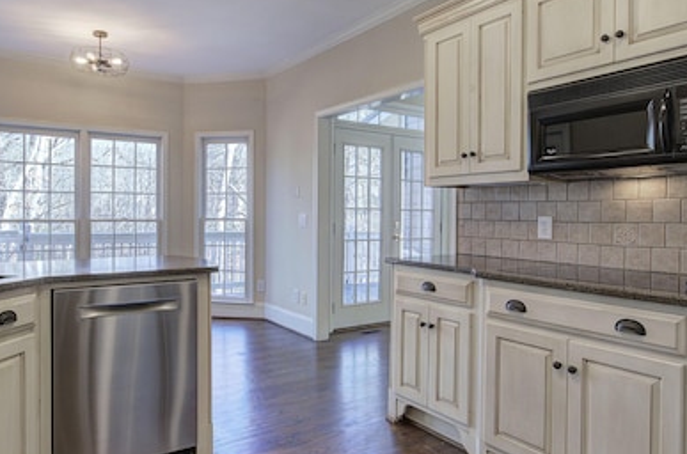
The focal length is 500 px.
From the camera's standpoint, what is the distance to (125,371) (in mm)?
2128

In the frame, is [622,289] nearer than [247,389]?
Yes

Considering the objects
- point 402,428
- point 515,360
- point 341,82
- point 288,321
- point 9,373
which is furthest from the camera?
point 288,321

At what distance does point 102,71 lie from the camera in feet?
12.8

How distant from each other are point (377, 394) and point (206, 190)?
129 inches

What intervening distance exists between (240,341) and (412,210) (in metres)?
2.30

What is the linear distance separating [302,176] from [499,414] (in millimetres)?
3065

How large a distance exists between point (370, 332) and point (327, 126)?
2086mm

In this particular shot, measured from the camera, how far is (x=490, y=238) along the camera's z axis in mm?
3076

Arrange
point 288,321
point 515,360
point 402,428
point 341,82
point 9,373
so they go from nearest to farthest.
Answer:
1. point 9,373
2. point 515,360
3. point 402,428
4. point 341,82
5. point 288,321

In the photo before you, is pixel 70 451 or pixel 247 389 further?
pixel 247 389

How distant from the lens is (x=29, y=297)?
1.87 m

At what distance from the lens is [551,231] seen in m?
2.76

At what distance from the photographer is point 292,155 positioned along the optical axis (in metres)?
5.02

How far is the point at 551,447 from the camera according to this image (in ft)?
6.98

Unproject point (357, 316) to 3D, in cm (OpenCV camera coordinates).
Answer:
(12, 92, 515)

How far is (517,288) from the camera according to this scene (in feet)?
7.42

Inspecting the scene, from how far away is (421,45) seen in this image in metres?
3.50

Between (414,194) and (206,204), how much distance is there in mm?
2356

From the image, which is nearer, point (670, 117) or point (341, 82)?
point (670, 117)

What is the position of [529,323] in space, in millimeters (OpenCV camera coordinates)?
(780, 412, 2208)

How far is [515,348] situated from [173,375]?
1.56 m

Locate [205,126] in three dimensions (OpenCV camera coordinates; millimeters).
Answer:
(-1611, -1153, 5559)
